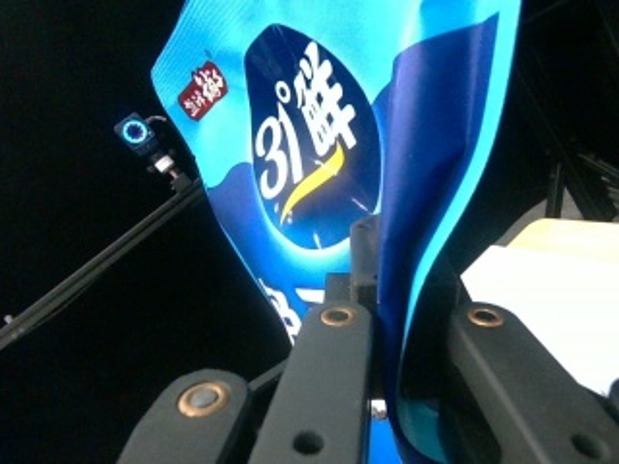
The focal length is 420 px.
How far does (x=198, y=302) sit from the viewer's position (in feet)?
3.99

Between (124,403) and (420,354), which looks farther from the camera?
(124,403)

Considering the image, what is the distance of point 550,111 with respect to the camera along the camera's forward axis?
1345 mm

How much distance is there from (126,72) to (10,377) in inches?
32.12

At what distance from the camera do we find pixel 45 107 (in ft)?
3.46

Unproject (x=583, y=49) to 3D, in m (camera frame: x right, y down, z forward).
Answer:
(0.845, -0.566, 1.219)

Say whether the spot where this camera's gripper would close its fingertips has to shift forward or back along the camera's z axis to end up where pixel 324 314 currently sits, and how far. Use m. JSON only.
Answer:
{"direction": "back", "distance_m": 0.036}

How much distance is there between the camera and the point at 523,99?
4.422 ft

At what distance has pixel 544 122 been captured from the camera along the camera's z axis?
4.436 ft

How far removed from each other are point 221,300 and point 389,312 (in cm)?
120.0

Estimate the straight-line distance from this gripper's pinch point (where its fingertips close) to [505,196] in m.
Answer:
1.61

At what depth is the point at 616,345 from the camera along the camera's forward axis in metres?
0.37

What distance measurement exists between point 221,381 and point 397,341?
3.3 centimetres

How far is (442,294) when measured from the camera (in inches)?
3.00

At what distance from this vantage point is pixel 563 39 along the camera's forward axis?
123.9 cm

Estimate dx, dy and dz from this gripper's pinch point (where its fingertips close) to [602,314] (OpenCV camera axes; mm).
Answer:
(281, 78, 292)

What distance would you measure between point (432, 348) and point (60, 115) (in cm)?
120.6

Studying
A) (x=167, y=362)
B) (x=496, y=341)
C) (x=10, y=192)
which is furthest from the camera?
(x=167, y=362)

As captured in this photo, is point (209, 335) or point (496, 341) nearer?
point (496, 341)

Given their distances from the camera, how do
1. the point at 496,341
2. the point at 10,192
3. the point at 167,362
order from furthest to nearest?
1. the point at 167,362
2. the point at 10,192
3. the point at 496,341

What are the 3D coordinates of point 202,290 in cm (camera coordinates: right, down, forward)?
(-29.8, 16.6, 121.4)

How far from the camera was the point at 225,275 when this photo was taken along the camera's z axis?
4.017 feet

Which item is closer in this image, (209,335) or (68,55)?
(68,55)

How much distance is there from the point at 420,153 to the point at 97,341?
1260 mm

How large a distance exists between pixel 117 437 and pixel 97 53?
102.1cm

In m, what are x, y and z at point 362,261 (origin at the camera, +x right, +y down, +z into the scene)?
(0.011, 0.006, 0.089)

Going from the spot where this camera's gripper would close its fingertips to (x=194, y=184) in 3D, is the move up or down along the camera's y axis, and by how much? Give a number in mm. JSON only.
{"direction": "up", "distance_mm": 132}
